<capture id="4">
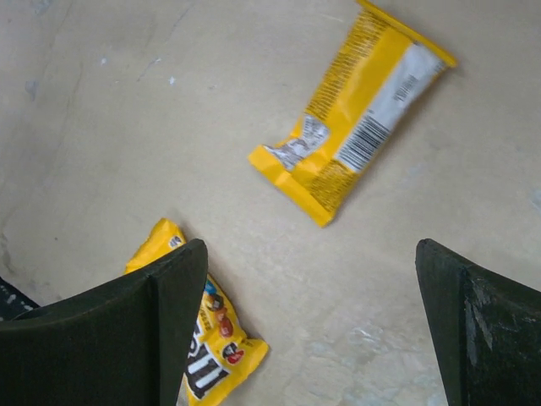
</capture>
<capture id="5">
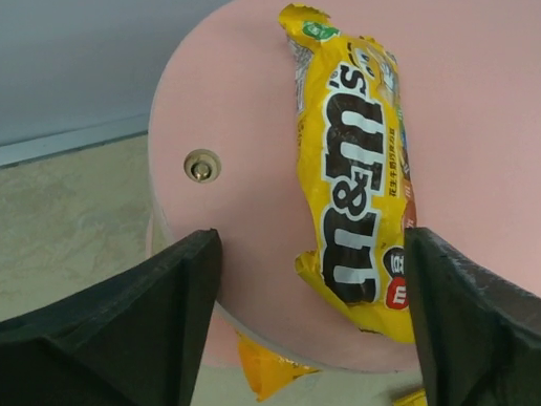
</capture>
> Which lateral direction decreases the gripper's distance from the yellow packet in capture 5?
right
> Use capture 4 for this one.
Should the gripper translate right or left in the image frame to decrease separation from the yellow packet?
right
